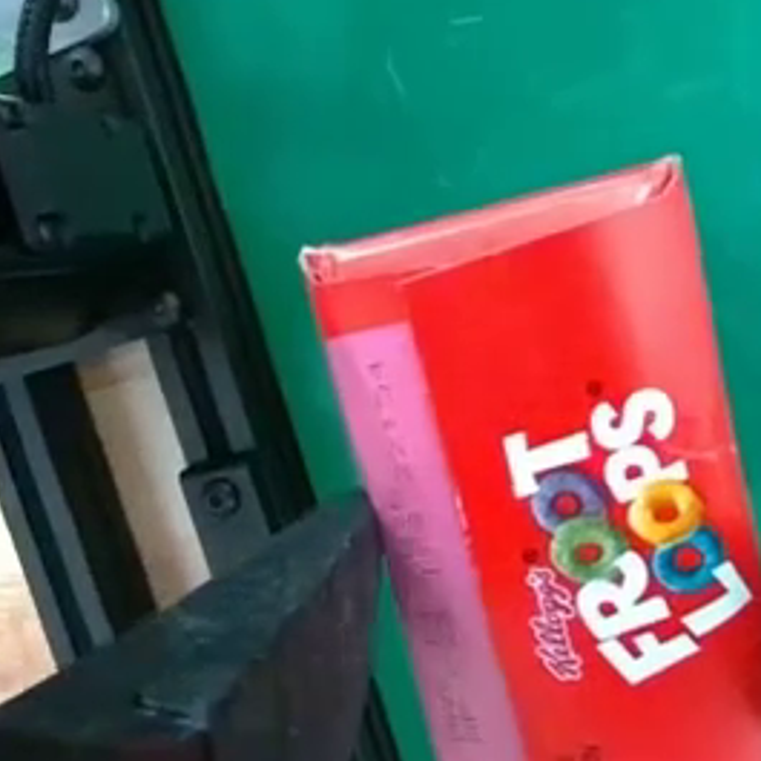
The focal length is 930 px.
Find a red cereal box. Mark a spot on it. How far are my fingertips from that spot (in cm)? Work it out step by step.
Where the fingertips would meet: pixel (577, 531), depth ≈ 11.0 cm
Red cereal box: pixel (518, 314), depth ≈ 9.2 cm
Ahead = object depth - fingertip depth = 9.2 - 11.0 = -1.8 cm
Right of the fingertips ≈ -0.7 cm
Down from the fingertips ≈ -2.4 cm
Total distance = √(ahead² + right² + down²) = √((-1.8)² + (-0.7)² + (-2.4)²) = 3.1 cm
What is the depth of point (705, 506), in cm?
9.3
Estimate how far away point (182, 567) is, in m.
0.227
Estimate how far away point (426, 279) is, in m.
0.094
